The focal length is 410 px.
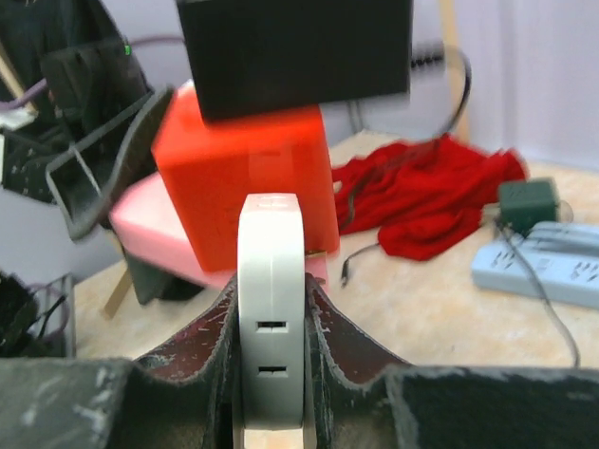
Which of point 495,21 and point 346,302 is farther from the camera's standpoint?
point 495,21

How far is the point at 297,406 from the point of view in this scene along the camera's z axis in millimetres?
108

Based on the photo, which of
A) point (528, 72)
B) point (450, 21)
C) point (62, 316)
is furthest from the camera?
point (62, 316)

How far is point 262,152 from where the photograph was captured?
141 mm

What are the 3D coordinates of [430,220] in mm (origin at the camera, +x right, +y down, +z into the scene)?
(167, -5, 530)

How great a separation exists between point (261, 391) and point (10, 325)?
498mm

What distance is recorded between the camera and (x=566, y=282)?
1.243 ft

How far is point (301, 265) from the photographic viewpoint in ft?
0.34

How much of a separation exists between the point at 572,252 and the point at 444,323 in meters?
0.15

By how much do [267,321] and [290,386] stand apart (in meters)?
0.02

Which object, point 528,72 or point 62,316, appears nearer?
point 528,72

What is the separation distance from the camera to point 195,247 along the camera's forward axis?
16.7 cm

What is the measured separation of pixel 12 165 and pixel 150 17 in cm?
51.4

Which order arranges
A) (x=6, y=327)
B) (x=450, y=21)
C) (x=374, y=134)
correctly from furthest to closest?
(x=374, y=134)
(x=450, y=21)
(x=6, y=327)

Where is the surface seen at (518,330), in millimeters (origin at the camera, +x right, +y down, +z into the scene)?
(203, 99, 384)

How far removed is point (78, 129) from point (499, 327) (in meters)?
0.42

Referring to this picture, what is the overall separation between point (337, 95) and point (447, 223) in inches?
16.71

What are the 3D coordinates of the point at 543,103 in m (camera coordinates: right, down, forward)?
(0.358, -0.177, 0.609)

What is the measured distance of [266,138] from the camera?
5.50 inches

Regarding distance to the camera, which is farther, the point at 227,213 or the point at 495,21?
the point at 495,21

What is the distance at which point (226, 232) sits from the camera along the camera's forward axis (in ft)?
0.53

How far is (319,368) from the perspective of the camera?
0.279ft

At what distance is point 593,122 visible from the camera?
56.0cm
